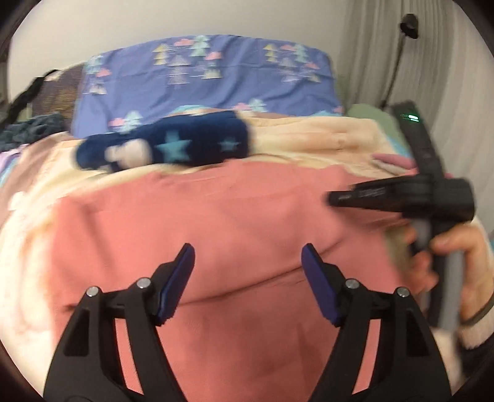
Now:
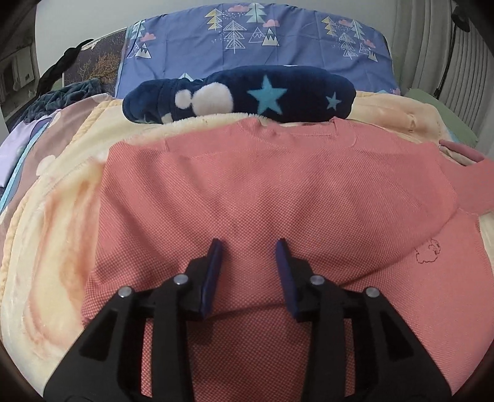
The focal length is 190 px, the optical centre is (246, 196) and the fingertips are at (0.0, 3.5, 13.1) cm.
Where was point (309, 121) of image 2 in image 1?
[210, 163]
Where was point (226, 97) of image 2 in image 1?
[142, 151]
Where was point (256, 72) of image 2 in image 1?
[166, 127]
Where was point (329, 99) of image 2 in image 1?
[224, 144]
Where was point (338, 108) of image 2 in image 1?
[238, 148]
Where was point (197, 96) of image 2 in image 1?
[120, 152]
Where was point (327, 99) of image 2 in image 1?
[222, 144]
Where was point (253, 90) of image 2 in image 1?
[160, 144]
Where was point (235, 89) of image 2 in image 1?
[151, 143]
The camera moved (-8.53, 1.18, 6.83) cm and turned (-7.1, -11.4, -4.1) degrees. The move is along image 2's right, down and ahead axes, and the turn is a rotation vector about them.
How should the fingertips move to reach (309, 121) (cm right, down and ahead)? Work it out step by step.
In image 1: (210, 163)
Lens distortion: too large to triangulate
Depth ≈ 24.9 cm
Right of the camera ≈ 9.1 cm
Down from the camera ≈ -10.9 cm
Offset = (right, down, depth) - fingertips = (9.1, -10.9, 24.9) - (0.0, 3.5, 13.1) = (9.1, -14.4, 11.8) cm
Would closing now pinch that exact spot? no
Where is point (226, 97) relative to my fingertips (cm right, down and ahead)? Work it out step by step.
In image 1: (142, 151)
Lens distortion: too large to triangulate
Depth ≈ 23.3 cm
Right of the camera ≈ -2.8 cm
Down from the camera ≈ -13.4 cm
Offset = (right, down, depth) - fingertips = (-2.8, -13.4, 23.3) - (0.0, 3.5, 13.1) = (-2.8, -16.9, 10.2) cm
Would closing now pinch that exact spot? no
